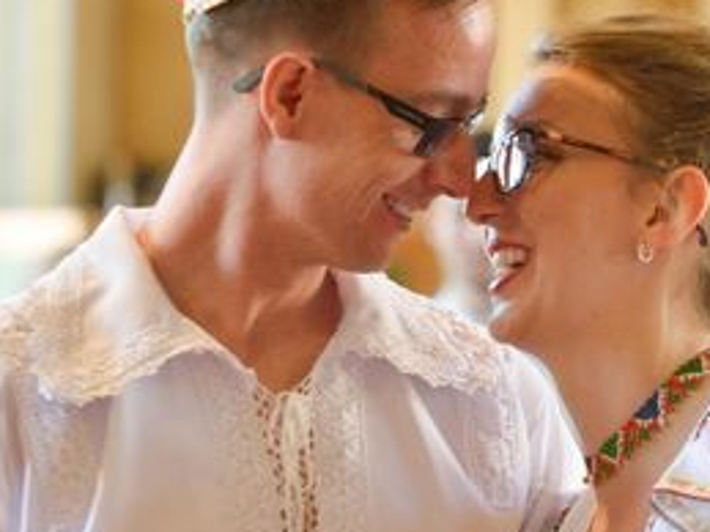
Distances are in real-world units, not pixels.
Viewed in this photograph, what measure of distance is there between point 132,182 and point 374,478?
809 centimetres

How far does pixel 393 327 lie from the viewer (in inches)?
122

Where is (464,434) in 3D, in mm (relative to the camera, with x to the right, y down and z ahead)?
(115, 177, 3099)

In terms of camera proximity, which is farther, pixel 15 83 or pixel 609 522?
pixel 15 83

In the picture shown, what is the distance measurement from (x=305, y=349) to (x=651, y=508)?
44cm

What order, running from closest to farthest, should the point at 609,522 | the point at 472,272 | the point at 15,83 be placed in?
the point at 609,522 < the point at 472,272 < the point at 15,83

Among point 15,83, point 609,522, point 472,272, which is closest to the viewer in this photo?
point 609,522

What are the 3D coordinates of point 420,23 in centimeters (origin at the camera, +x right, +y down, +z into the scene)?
(7, -24, 293)

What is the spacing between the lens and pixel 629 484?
2910 mm

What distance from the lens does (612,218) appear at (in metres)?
2.95

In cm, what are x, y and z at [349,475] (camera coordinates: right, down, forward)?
(-1, 21, 299)

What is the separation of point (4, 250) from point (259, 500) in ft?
24.6

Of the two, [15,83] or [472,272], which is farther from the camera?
[15,83]

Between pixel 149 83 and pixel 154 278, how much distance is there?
828cm

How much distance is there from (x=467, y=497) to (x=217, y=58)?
1.69 feet

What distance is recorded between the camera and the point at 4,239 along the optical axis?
34.1 ft

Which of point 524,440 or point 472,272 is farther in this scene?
point 472,272

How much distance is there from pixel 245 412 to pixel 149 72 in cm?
834

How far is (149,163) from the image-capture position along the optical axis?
36.5 ft

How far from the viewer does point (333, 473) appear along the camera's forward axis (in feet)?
9.77

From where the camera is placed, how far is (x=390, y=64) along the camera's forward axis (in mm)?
2928

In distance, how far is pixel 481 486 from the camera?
3.07m

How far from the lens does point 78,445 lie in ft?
9.41
